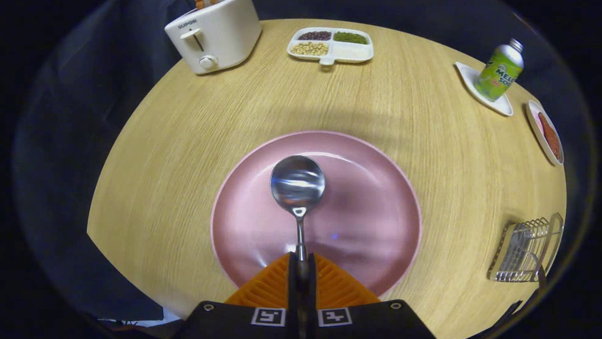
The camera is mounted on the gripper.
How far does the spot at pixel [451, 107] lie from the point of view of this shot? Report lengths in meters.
0.25 m
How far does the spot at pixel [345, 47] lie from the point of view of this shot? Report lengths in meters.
0.31 m
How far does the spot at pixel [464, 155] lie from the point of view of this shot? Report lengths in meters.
0.22 m
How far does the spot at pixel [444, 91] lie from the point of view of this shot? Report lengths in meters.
0.27 m
